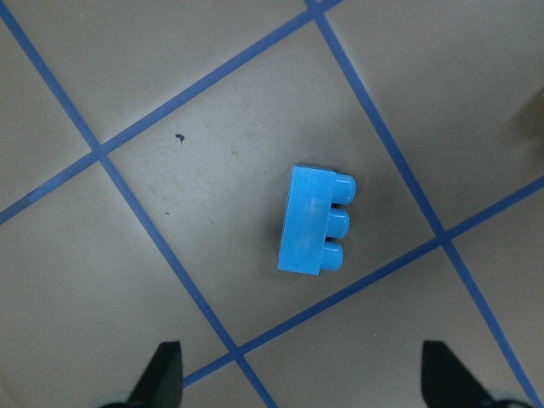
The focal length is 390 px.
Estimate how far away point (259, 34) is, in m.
0.352
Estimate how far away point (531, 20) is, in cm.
34.3
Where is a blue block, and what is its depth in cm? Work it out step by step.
Position in the image: (318, 189)
Edges: (308, 274), (325, 169)
Size in pixels = √((325 - 308)² + (274 - 169)²) = 106 px
True size ≈ 9.6 cm
Depth = focal length × true size / size in pixels = 390 × 9.6 / 106 = 35.3 cm
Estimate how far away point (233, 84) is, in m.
0.361
